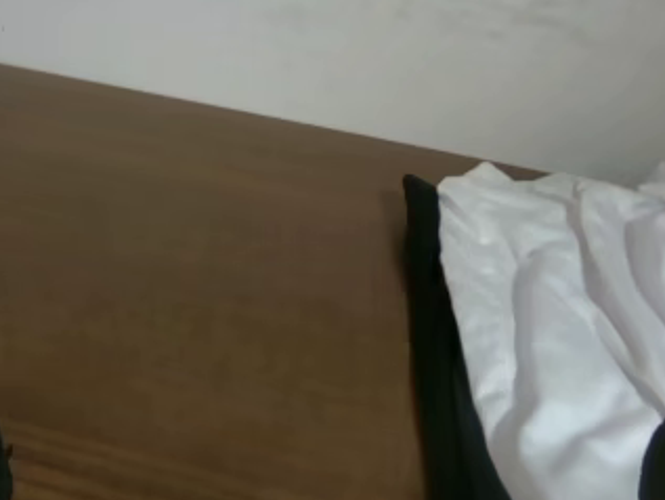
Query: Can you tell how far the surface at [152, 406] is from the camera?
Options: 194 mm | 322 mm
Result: 322 mm
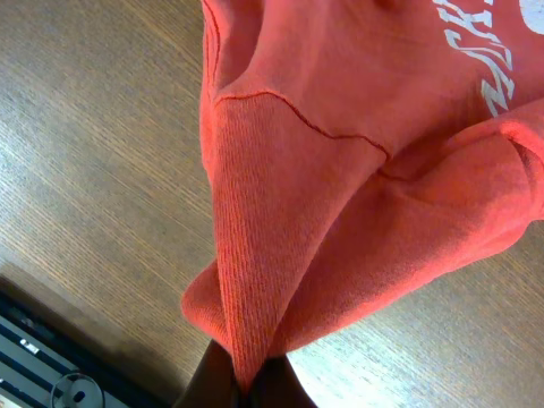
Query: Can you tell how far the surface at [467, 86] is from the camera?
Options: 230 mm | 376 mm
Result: 230 mm
